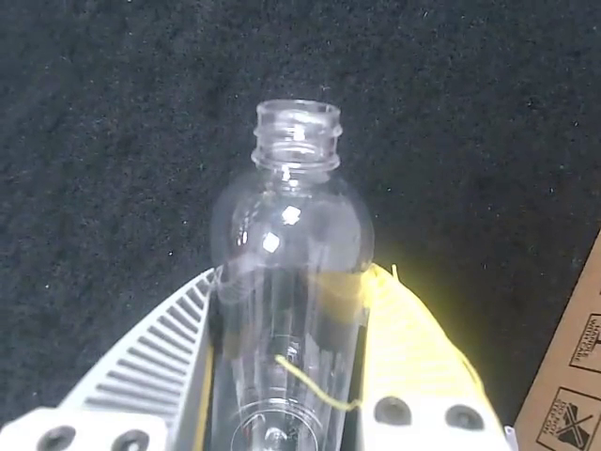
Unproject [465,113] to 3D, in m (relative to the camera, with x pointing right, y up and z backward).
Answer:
(0.079, 0.048, -0.193)

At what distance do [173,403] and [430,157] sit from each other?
0.489 feet

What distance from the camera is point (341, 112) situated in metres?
0.188

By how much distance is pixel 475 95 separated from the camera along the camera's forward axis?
19.5 centimetres

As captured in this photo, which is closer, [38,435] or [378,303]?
[38,435]

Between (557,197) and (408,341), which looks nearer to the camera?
(408,341)

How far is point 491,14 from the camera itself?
0.663 ft

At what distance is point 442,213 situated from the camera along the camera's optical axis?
18.4 cm

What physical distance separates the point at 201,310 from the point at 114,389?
2.9cm

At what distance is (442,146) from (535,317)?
0.082 metres

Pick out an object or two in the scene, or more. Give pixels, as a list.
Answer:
- clear topless bottle (287, 254)

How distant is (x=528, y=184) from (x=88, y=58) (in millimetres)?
198

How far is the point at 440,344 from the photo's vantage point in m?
0.097

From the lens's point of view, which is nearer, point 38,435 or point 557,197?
point 38,435

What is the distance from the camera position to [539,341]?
178 mm

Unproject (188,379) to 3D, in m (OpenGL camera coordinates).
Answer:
(-0.021, -0.033, -0.088)

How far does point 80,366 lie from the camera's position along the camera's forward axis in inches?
6.41

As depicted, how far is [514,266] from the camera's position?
0.183 metres
